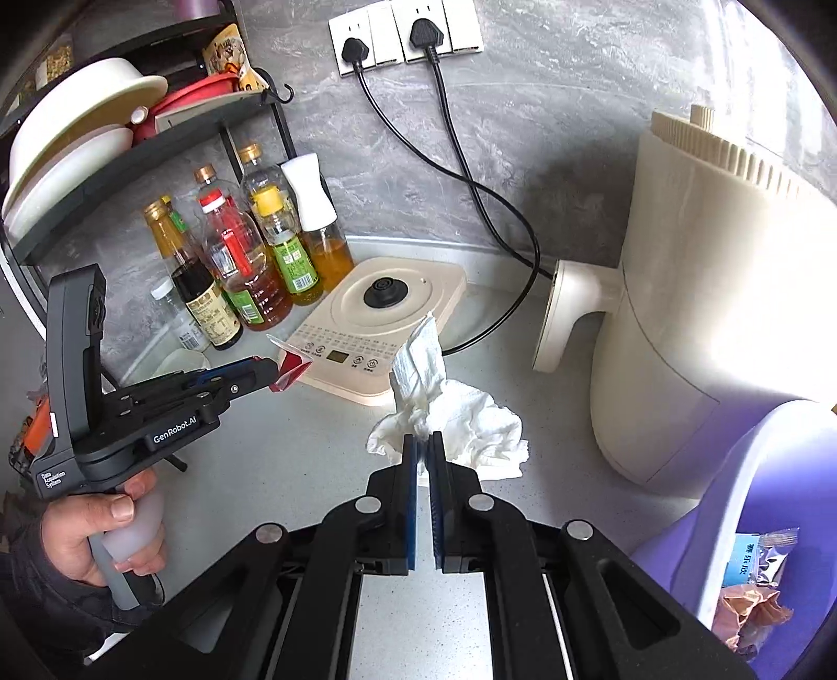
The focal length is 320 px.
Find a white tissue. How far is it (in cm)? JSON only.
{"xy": [481, 433], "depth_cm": 13.9}
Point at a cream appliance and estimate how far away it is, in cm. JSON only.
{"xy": [353, 336], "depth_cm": 35.7}
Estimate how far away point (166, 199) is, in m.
0.295
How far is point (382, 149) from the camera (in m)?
0.344
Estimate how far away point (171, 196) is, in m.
0.354
